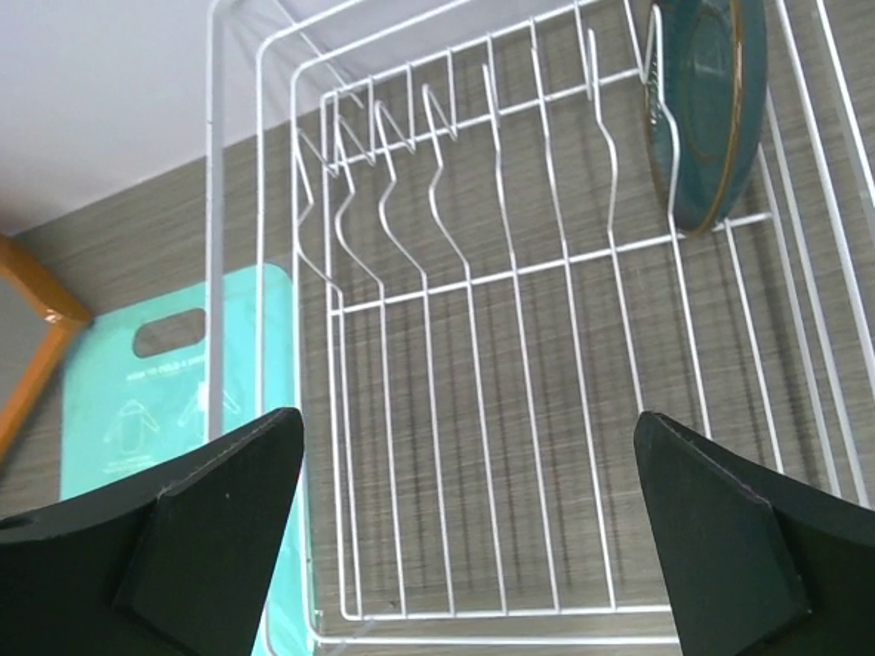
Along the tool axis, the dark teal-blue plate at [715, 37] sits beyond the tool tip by 0.200 m.
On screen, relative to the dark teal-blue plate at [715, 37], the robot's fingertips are lower.
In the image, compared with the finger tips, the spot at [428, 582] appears lower.
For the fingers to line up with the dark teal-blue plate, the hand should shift 0.112 m to the right.
